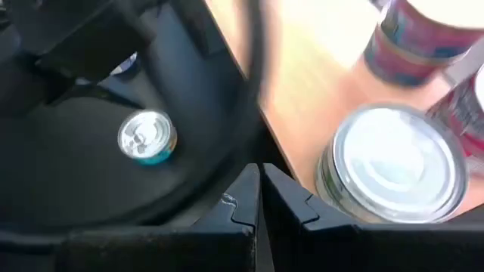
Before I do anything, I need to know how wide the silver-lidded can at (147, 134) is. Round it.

approximately 9 centimeters

